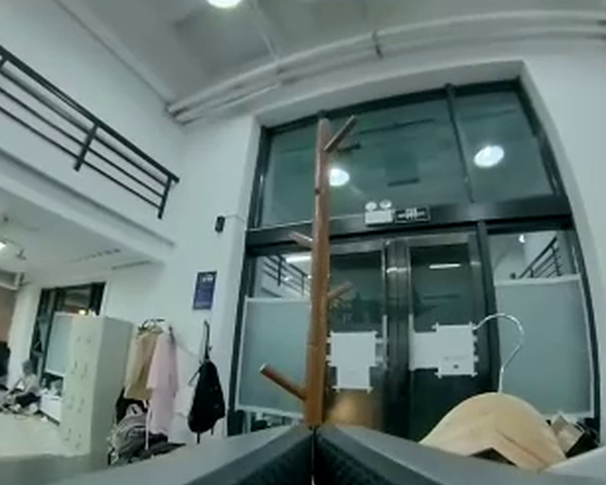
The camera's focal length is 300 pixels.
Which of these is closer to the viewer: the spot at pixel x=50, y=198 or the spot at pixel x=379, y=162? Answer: spot at pixel x=50, y=198
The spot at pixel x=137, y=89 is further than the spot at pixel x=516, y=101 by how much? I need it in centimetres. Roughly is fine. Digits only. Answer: 83
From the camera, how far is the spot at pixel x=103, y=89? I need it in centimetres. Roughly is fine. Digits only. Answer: 348
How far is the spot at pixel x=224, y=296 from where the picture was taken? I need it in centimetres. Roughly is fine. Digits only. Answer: 332
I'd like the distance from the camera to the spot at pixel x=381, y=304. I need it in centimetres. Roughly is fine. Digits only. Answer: 288
